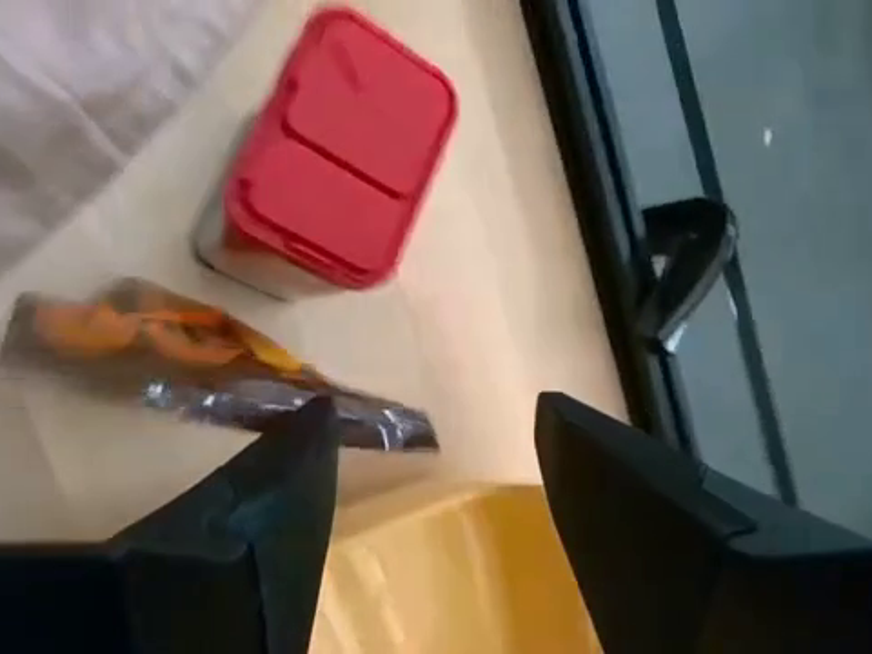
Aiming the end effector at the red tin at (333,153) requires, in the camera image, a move up.
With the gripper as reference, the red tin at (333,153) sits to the left.
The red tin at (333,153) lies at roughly 6 inches from the camera.
